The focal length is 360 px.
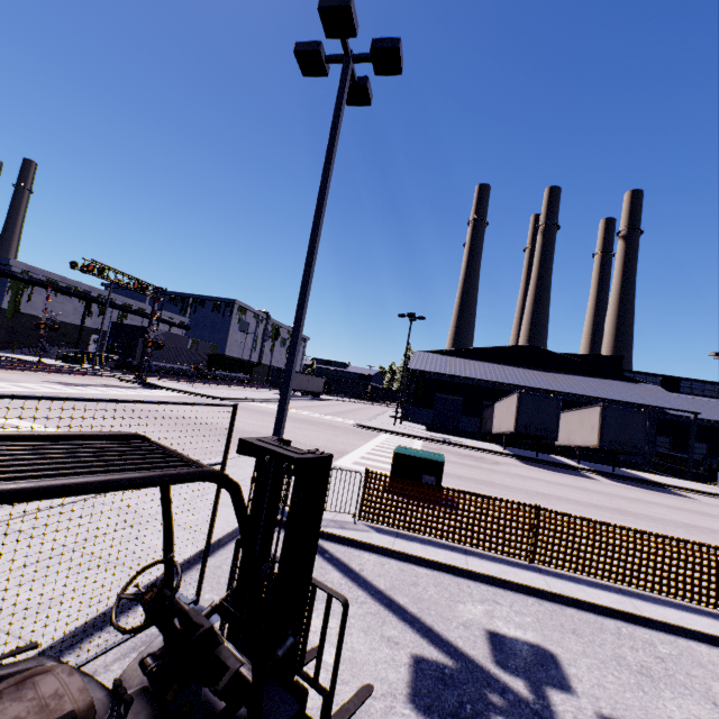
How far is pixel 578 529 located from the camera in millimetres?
6344

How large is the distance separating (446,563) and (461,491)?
136cm

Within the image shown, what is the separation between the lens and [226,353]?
68938 millimetres

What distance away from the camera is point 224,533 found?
5590 millimetres

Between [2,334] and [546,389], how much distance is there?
59.5 m

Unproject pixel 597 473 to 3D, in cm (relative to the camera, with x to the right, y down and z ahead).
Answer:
(1561, 749, 2362)

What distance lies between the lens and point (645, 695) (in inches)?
151

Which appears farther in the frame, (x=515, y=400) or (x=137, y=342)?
(x=137, y=342)

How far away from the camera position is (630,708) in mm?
3619

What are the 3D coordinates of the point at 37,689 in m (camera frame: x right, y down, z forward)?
(-1.45, 1.49, 1.62)

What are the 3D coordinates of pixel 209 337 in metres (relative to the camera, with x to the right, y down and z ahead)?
(-29.28, -4.28, 70.19)

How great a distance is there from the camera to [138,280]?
3112cm

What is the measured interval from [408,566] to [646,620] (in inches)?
137

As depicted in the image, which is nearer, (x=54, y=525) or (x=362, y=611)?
(x=362, y=611)

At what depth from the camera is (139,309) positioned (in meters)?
60.4

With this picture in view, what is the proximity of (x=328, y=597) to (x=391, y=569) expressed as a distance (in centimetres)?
375

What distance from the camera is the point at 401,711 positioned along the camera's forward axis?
3.12 m

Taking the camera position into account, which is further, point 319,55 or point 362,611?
point 319,55

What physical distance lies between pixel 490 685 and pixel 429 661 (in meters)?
0.61

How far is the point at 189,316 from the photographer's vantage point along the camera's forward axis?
7169 cm

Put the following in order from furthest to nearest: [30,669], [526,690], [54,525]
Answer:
1. [54,525]
2. [526,690]
3. [30,669]

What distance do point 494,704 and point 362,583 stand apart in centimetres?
212

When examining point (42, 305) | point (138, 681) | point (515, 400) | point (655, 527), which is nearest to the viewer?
point (138, 681)
